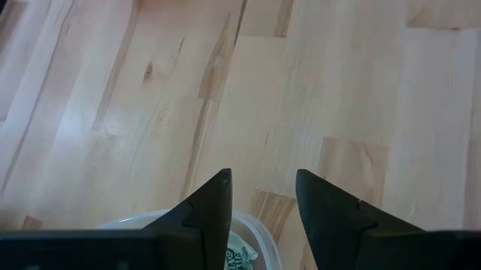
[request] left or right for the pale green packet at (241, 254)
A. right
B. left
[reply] B. left
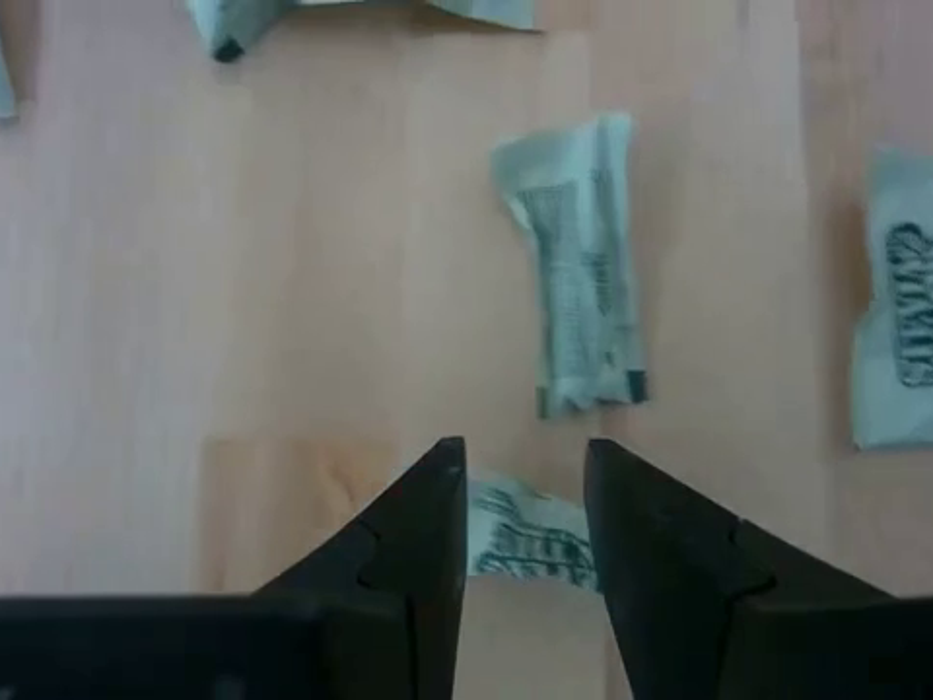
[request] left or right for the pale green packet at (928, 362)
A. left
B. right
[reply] B. right
